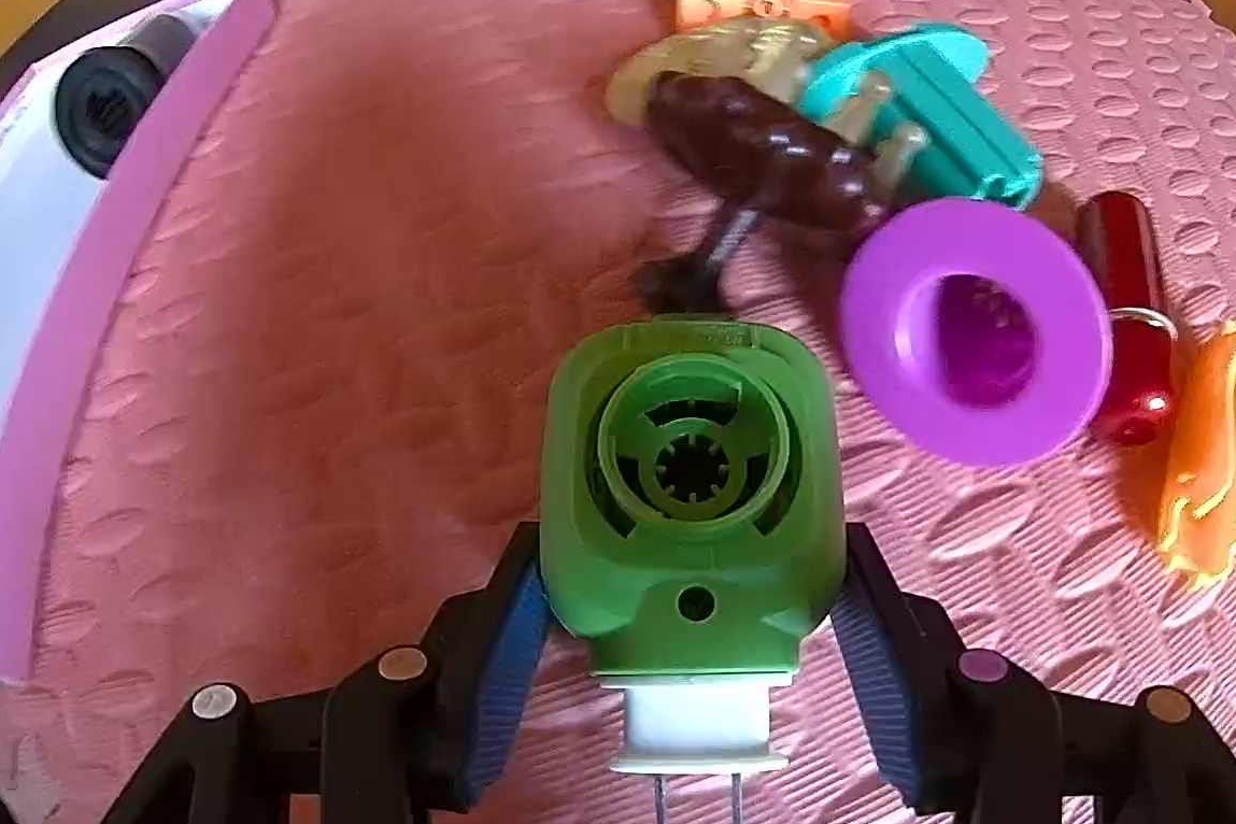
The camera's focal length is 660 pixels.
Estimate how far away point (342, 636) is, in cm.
11.8
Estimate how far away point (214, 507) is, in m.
0.13
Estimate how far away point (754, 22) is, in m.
0.18
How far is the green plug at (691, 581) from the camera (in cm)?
10.4
